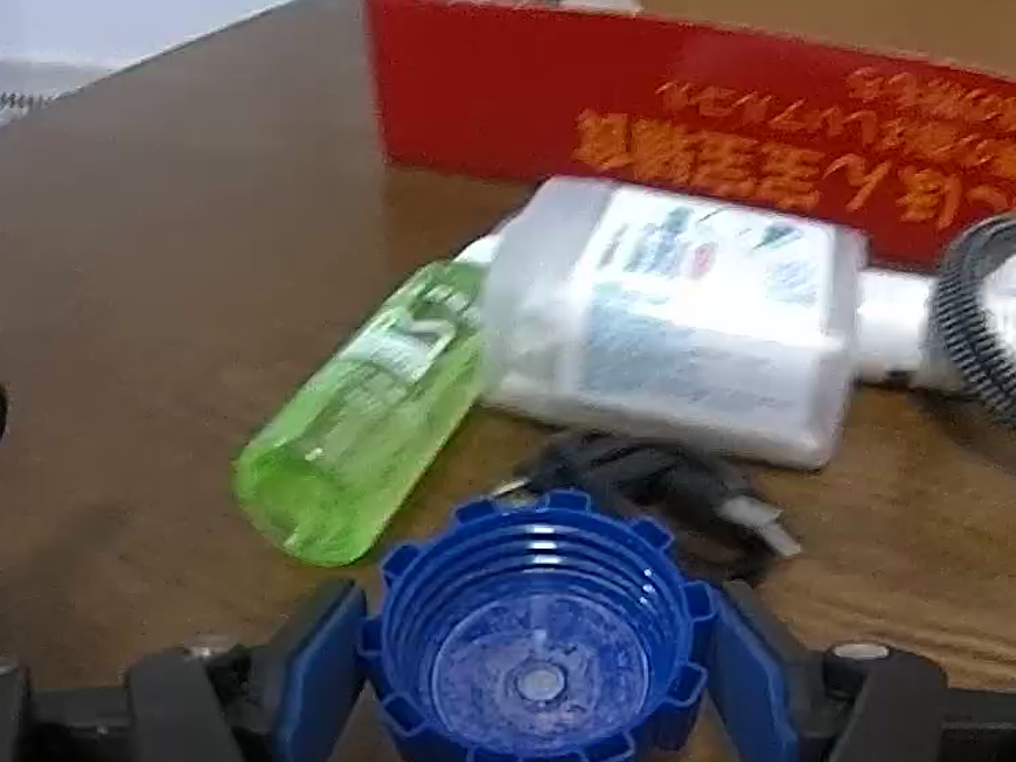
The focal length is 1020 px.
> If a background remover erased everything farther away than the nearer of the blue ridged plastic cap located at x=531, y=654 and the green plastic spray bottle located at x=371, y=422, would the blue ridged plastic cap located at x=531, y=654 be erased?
No.
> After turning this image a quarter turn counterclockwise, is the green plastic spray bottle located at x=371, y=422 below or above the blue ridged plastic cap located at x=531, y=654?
Below.
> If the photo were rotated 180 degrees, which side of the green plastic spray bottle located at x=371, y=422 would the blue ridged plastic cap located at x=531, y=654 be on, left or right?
Left.
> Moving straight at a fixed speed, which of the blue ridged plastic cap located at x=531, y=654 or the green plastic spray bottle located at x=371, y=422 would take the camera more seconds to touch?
The green plastic spray bottle.
